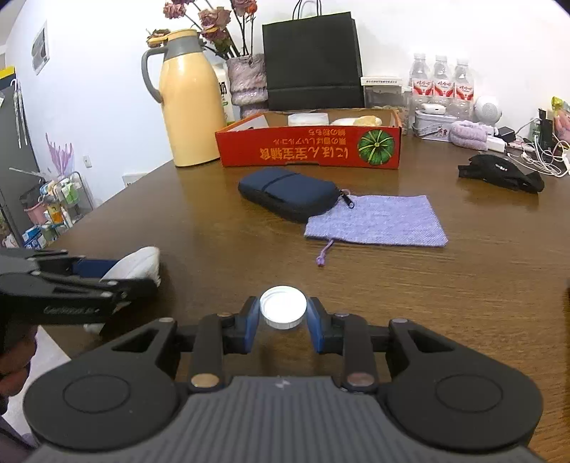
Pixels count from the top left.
| which nearer the small white bottle cap near 283,306 vs the point at 472,134 | the small white bottle cap near 283,306 |
| viewer distance to the point at 91,227 | 14 inches |
| distance camera to the point at 169,81 | 17 inches |
